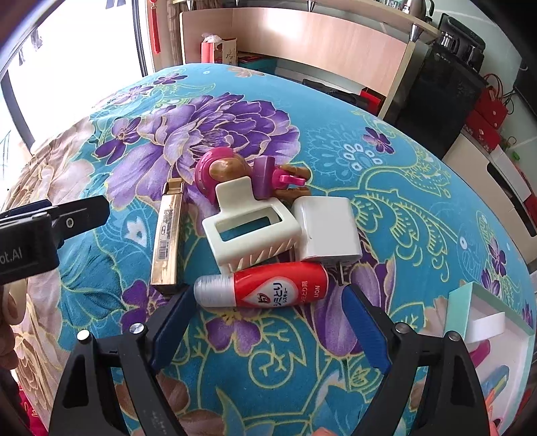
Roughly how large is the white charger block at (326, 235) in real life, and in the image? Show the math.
Physical size ≈ 4.5 cm
Endpoints: (324, 196), (329, 265)
Size in the image = √((329 − 324)² + (265 − 196)²) = 69 px
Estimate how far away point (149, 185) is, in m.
0.156
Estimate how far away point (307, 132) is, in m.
0.203
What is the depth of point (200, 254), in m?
0.131
